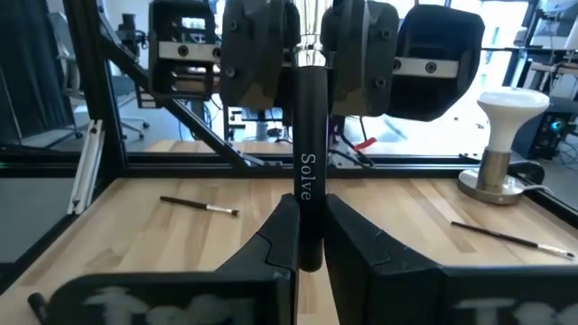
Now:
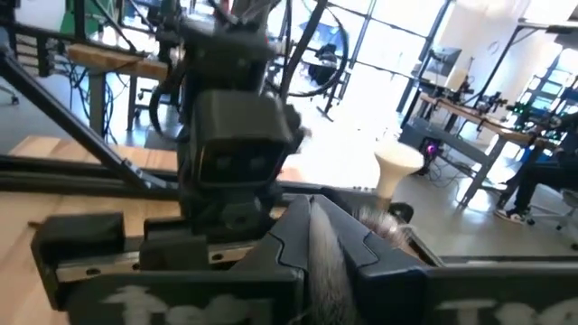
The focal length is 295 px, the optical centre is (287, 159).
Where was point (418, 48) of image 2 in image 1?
[520, 15]
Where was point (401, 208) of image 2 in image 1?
[526, 170]
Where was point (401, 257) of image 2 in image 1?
on the gripper
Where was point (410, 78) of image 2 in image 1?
[514, 50]
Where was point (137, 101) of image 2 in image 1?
[230, 122]
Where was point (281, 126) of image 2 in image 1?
moved
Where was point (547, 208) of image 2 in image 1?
out of view
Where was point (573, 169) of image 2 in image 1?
out of view
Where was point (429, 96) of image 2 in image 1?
[544, 64]
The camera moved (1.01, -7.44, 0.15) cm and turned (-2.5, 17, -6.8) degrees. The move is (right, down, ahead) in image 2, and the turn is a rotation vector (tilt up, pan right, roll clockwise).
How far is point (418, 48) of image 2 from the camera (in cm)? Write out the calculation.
Same point in image 1: (520, 15)
Lens distortion: small
Corrected for the turn = (520, 15) rotated by (2.5, -17, 6.8) degrees = (418, 44)
Shift in y = 44 - 48 = -4 px, too small to triangulate
Estimated depth ~ 465.9 cm
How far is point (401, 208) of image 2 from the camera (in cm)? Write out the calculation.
Same point in image 1: (526, 170)
Lens distortion: small
Corrected for the turn = (526, 170) rotated by (2.5, -17, 6.8) degrees = (404, 175)
Shift in y = 175 - 208 = -33 px
Pixels from centre = 175 - 159 = 16 px
Depth = (focal length * move down - pixels from centre * move ahead) / shift = (295 * (-7.44) - 16 * 0.15) / (-33) = (-2194.8 - 2.4) / (-33) = -2197.2 / (-33) = 66.6 cm
